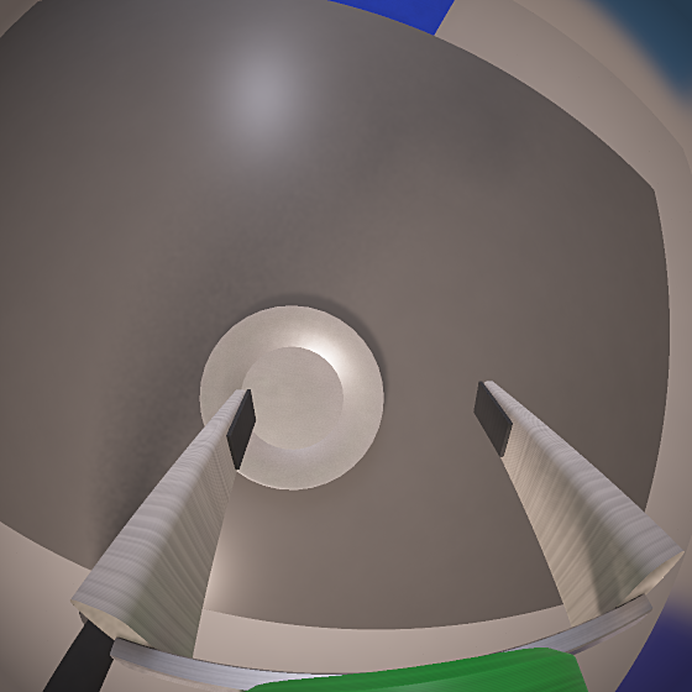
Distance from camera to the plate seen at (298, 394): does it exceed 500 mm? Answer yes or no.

no

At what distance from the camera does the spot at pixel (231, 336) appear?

~340 mm

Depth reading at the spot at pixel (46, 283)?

~306 mm

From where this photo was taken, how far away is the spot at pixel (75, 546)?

~282 mm

